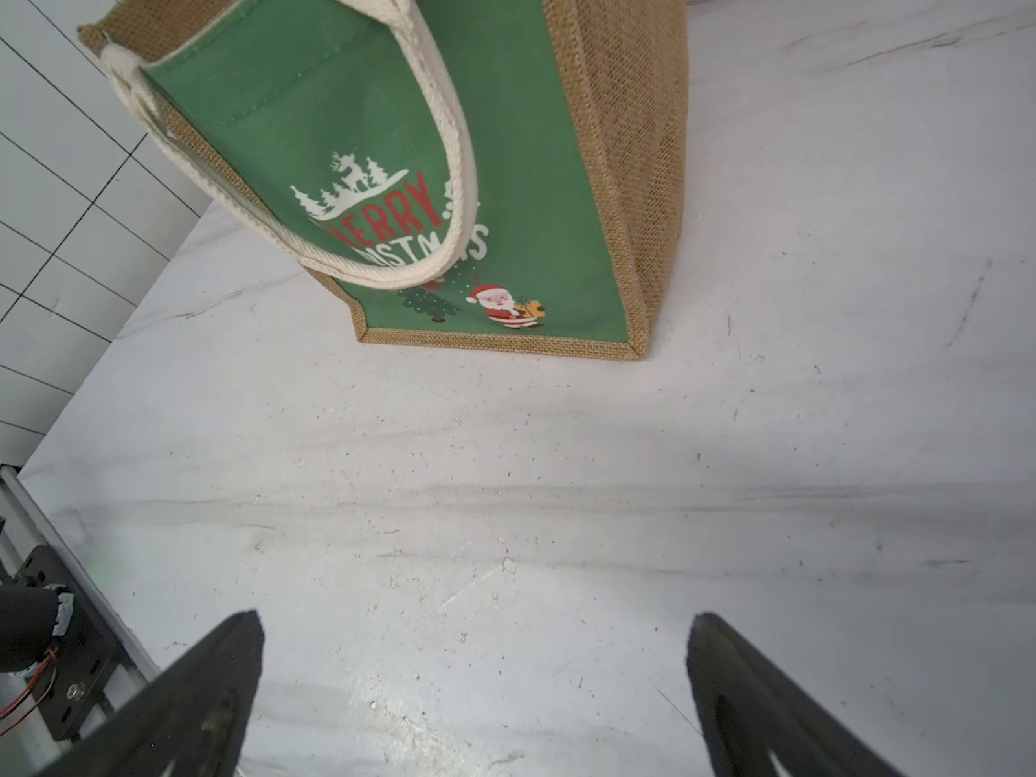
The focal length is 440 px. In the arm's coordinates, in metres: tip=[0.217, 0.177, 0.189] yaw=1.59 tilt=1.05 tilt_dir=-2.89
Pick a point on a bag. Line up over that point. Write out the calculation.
Bag: at (340, 101)
Where the gripper would land: (595, 657)
Gap right in the image ~ -0.055 m
Gap up in the image ~ 0.195 m
Image right, in the arm's axes = (cos(yaw), sin(yaw)) = (cos(1.59), sin(1.59)) = (-0.019, 1.000)
Image up, in the arm's axes = (-sin(yaw), cos(yaw)) = (-1.000, -0.019)
Move = gap right * image right + gap up * image up = -0.055 * (-0.019, 1.000) + 0.195 * (-1.000, -0.019) = (-0.194, -0.059) m
Target = tip + move = (0.217, 0.177) + (-0.194, -0.059) = (0.023, 0.118) m
Distance to move = sqrt((-0.194)**2 + (-0.059)**2) = 0.203 m
Already lined up (within 0.02 m)? 0.203 >= 0.02, so no
